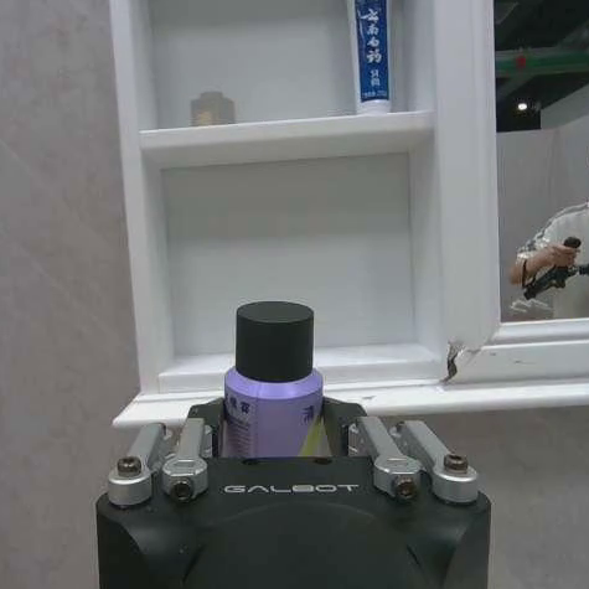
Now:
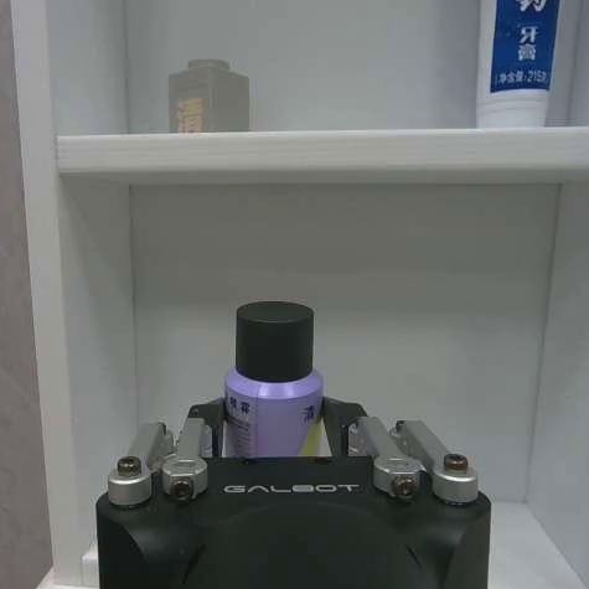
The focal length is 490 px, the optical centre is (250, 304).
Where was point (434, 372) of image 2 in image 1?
[354, 268]
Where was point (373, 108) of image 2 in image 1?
[304, 117]
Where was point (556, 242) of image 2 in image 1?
[410, 185]
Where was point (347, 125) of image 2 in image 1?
[290, 128]
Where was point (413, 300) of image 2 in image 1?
[337, 226]
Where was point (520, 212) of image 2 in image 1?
[390, 170]
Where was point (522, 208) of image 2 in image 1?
[391, 168]
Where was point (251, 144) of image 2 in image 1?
[244, 130]
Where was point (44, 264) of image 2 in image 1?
[134, 201]
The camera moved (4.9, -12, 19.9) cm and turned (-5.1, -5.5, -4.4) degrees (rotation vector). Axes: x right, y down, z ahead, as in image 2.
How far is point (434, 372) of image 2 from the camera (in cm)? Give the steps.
Same point in image 1: (354, 268)
Lens distortion: small
Corrected for the turn = (354, 268) rotated by (5.1, 5.5, 4.4) degrees = (410, 233)
Shift in y = 233 − 372 = -139 px
Pixels from centre = 233 − 304 = -71 px
Depth = (focal length × move down − pixels from centre × move ahead) / shift = (490 × (-12) − (-71) × 19.9) / (-139) = (-5880 − (-1412.9)) / (-139) = -4467.1 / (-139) = 32.1 cm
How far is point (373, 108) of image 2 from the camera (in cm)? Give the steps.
Same point in image 1: (304, 117)
Lens distortion: small
Corrected for the turn = (304, 117) rotated by (5.1, 5.5, 4.4) degrees = (372, 68)
Shift in y = 68 − 108 = -40 px
Pixels from centre = 68 − 304 = -236 px
Depth = (focal length × move down − pixels from centre × move ahead) / shift = (490 × (-12) − (-236) × 19.9) / (-40) = (-5880 − (-4696.4)) / (-40) = -1183.6 / (-40) = 29.6 cm
